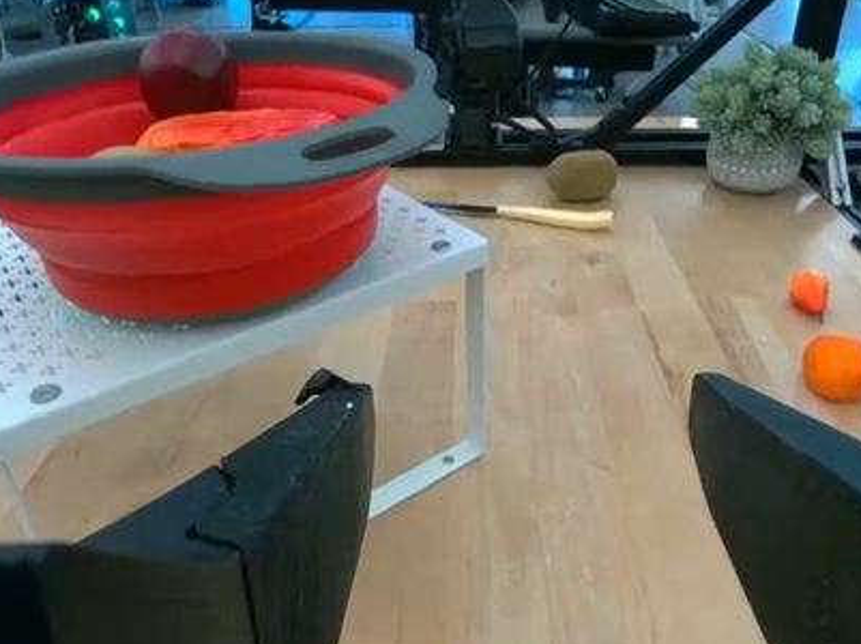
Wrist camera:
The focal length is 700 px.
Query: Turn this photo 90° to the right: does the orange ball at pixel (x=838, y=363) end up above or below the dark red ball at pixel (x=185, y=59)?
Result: below
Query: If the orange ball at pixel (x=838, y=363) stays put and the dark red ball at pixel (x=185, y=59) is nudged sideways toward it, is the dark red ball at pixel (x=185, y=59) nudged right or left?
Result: right
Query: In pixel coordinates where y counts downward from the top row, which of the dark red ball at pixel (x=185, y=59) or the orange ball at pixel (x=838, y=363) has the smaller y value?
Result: the dark red ball
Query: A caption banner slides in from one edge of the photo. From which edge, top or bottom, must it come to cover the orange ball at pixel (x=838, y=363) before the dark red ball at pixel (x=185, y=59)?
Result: bottom
